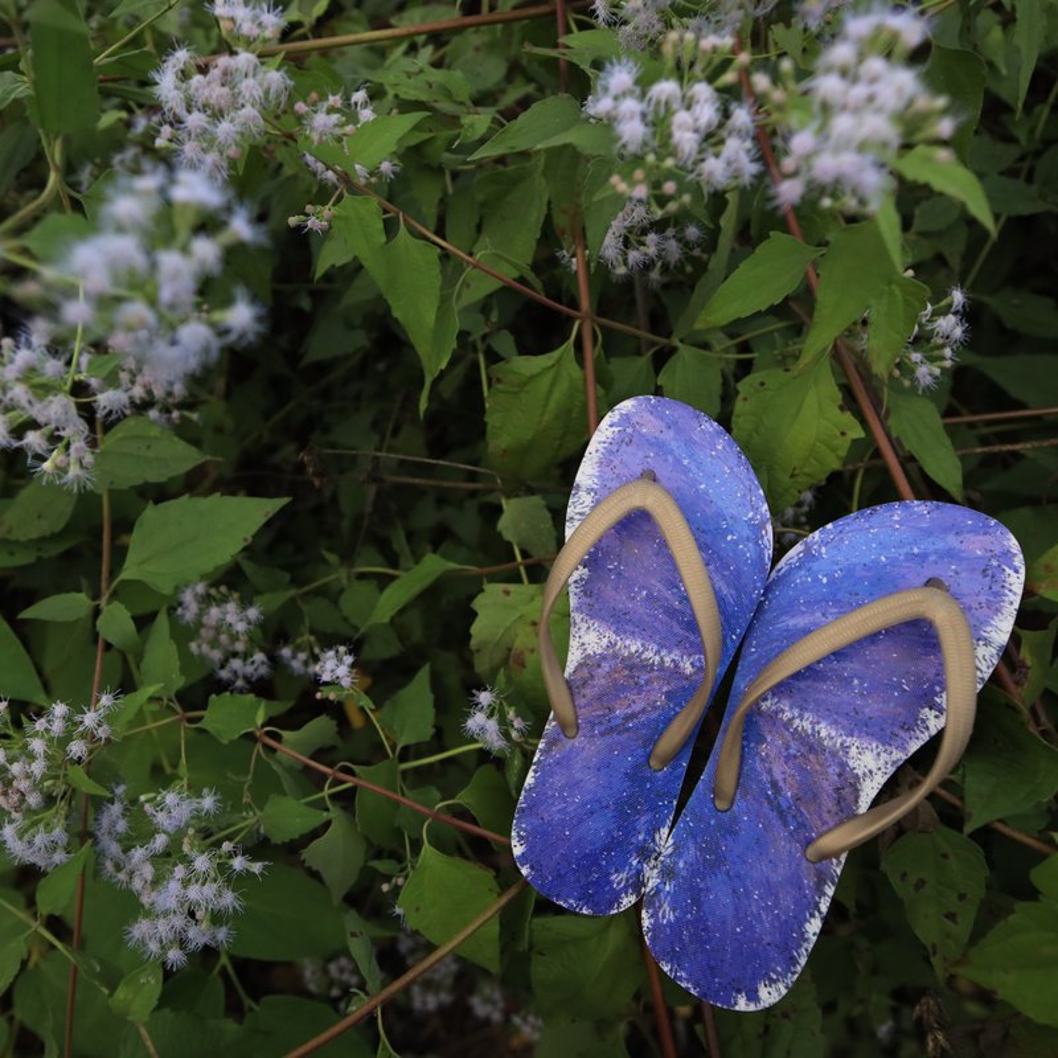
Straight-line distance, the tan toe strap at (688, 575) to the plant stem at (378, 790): 185 millimeters.
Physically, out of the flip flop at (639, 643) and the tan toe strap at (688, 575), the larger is the flip flop.
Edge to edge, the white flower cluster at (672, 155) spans 73 millimeters.
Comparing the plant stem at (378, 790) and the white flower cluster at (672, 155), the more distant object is the plant stem.
